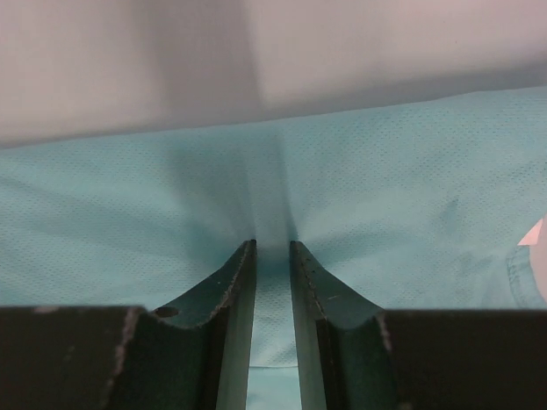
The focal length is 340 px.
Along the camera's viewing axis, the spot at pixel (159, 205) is 5.7 inches out.
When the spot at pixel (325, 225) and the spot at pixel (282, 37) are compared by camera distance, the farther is the spot at pixel (325, 225).
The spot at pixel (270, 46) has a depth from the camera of 4.9 inches.
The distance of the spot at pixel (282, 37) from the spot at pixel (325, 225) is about 3.1 inches.
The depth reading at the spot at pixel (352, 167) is 5.6 inches.
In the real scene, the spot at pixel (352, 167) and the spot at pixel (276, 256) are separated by 2.1 inches, point to point.
